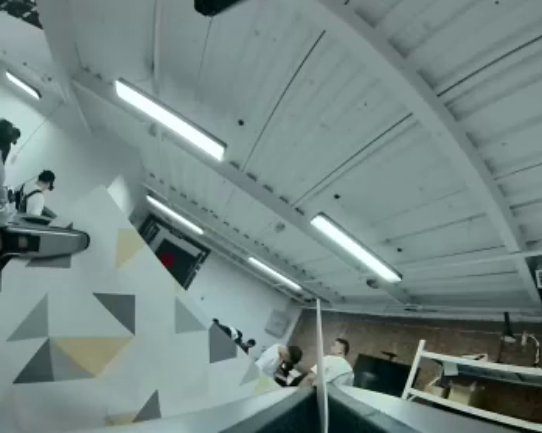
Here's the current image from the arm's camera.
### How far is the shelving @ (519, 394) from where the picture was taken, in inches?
38.2 inches.

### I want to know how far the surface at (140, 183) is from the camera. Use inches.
173.6 inches.

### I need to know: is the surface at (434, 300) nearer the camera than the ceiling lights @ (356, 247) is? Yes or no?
No.

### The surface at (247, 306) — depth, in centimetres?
544.0 centimetres.

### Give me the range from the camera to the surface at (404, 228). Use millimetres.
2098 millimetres.

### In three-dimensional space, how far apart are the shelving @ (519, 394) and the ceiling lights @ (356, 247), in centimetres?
220.3 centimetres.

